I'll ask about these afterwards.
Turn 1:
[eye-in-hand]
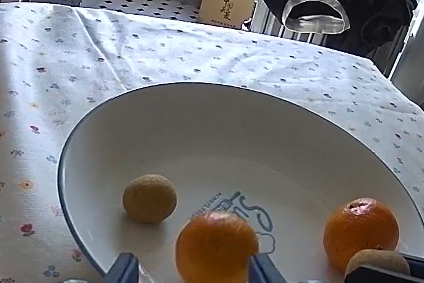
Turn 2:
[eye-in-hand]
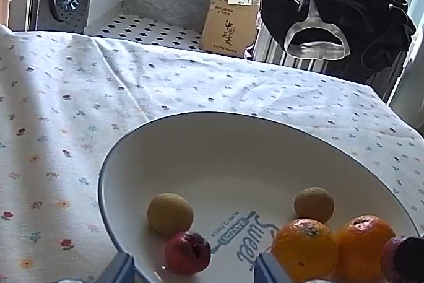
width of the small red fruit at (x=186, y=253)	0.026 m.
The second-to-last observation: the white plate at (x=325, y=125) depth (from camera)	0.317 m.
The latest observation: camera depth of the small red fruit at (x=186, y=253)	0.246 m.
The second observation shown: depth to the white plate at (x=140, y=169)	0.292 m.
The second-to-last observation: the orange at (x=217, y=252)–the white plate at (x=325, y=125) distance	0.154 m.
